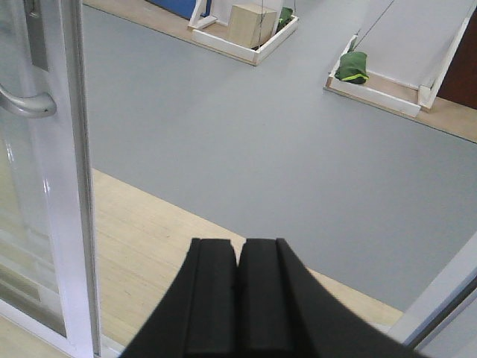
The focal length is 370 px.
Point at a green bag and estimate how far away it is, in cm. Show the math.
Location: (352, 67)
Endpoints: (337, 68), (365, 68)
Apparent size = 365 - 337 = 28 px
Real size ≈ 18.3 cm
Distance = focal length × real size / apparent size = 370 × 18.3 / 28 = 241.8 cm
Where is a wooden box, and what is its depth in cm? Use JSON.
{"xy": [253, 22], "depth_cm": 256.0}
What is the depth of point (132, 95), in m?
2.023
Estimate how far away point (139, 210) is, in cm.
138.1
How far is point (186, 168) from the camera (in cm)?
162.3
